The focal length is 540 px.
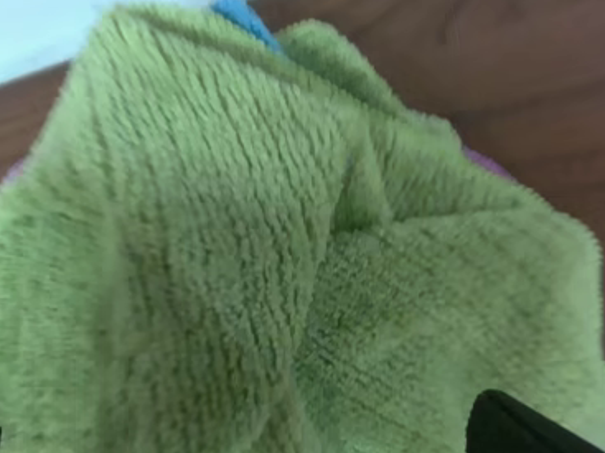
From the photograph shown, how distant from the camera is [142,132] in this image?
0.422 ft

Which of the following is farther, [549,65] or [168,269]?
[549,65]

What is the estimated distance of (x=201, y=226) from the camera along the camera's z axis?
0.12 meters

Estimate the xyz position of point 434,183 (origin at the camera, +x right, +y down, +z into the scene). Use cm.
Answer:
(3.4, -1.1, 14.7)

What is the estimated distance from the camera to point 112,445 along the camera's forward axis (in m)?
0.11

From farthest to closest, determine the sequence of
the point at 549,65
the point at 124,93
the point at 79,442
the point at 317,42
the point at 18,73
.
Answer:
the point at 18,73, the point at 549,65, the point at 317,42, the point at 124,93, the point at 79,442

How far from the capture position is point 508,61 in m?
0.24

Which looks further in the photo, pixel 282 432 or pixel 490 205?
pixel 490 205

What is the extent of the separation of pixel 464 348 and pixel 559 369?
0.03m

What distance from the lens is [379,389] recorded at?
5.42 inches

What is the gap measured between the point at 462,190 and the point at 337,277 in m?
0.04

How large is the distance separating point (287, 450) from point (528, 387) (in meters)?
0.07

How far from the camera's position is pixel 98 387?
4.42 inches

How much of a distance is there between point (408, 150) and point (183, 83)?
0.200ft

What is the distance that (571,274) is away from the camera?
151 mm

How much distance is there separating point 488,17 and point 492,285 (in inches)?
6.17

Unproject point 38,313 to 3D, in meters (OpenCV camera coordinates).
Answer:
(-0.062, 0.020, 0.118)

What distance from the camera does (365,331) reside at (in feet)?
0.45

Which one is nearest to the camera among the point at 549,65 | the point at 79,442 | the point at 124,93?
the point at 79,442

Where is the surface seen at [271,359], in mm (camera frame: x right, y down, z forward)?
(-7, 30, 120)

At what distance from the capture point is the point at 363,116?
5.64 inches
